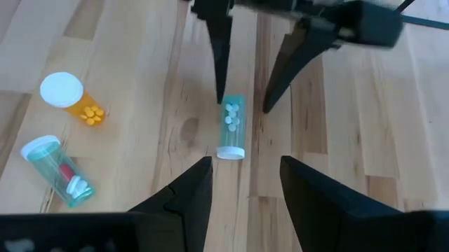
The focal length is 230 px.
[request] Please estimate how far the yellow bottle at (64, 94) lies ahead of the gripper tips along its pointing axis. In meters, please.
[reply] 0.07 meters
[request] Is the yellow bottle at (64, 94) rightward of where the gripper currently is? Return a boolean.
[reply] False
